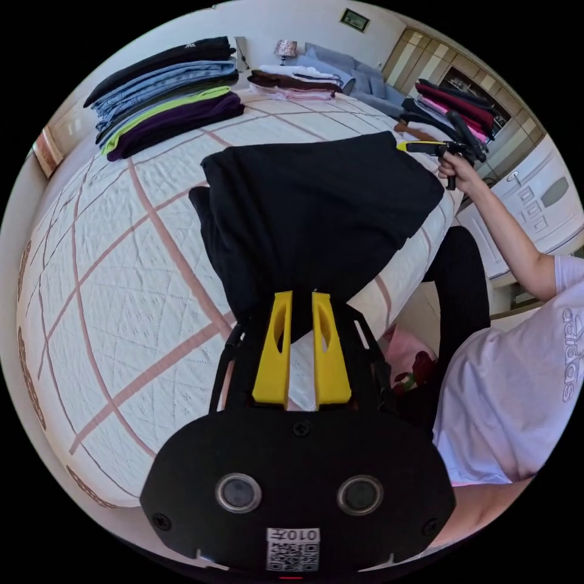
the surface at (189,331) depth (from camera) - 0.174 metres
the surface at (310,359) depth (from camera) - 0.196 metres
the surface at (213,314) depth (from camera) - 0.185 metres
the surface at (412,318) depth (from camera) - 1.033 metres
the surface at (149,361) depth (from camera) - 0.154 metres
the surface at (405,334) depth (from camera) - 0.590 metres
